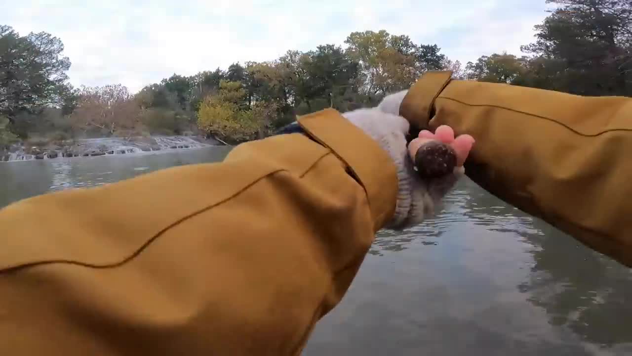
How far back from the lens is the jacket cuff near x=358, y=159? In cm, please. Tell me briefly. Approximately 69.6 cm.
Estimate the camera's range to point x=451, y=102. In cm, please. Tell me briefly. 71.6 cm.
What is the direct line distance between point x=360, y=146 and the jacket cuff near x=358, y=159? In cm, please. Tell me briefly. Approximately 1.4 cm.
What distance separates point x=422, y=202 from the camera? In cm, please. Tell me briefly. Roughly 70.8 cm.
